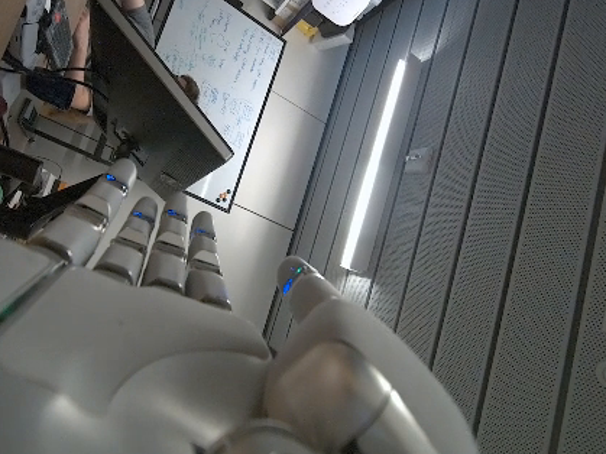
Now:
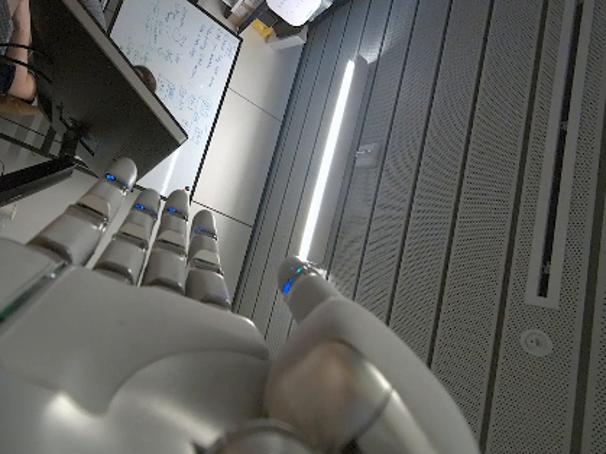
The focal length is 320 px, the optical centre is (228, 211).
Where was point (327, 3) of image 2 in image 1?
[377, 0]
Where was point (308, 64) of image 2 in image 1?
[355, 63]
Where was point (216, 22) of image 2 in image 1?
[259, 25]
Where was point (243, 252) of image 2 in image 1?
[283, 255]
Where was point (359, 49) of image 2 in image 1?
[411, 47]
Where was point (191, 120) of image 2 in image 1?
[233, 125]
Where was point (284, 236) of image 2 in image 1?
[325, 242]
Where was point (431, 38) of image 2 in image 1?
[495, 33]
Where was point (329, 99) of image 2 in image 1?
[376, 99]
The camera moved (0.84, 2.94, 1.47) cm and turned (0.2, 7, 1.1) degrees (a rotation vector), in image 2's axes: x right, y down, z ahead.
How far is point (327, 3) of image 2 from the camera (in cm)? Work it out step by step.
Match in image 1: (377, 0)
Lens distortion: small, but non-square pixels can throw off triangulation
Estimated depth ≈ 215.4 cm
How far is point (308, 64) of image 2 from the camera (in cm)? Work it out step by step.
Match in image 1: (355, 63)
Lens distortion: small, but non-square pixels can throw off triangulation
Estimated depth ≈ 270.1 cm
